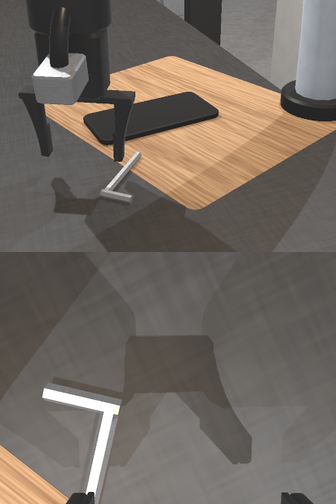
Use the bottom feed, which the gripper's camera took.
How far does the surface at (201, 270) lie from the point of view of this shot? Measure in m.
0.109m
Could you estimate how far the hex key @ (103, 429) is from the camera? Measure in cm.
10.8cm
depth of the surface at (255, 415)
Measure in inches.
4.6in
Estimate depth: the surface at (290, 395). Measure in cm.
11.6cm
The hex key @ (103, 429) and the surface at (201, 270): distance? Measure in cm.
7.4cm
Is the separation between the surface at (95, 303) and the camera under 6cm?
no
